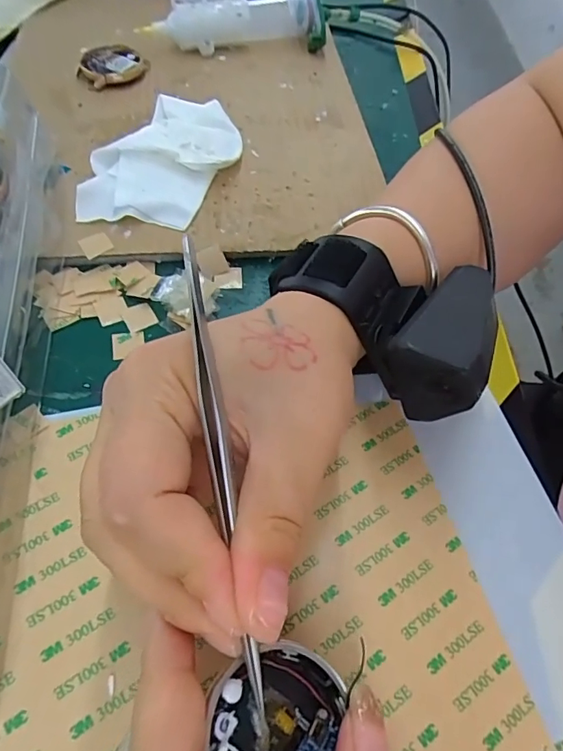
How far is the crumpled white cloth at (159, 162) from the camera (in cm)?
29.7
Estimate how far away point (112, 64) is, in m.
0.349
